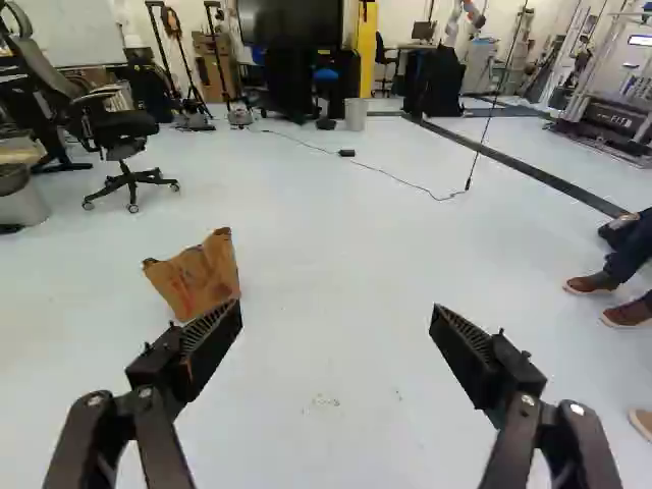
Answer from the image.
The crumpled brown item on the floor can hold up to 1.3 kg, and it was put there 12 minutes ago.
is the spot at pixel <452, 181> nearer to camera compared to the spot at pixel <198, 285>
True or false? false
Tell me how far it is between the spot at <199, 273> and the spot at pixel <488, 271>. Tell me briefly. 1.60m
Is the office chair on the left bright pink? No, it's black.
The spot at <199, 273> is how far from the camera? Tell me briefly. 1.10m.
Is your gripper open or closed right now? It's open.
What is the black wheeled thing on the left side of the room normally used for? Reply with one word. Sitting
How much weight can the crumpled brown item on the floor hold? Up to 1.3 kg
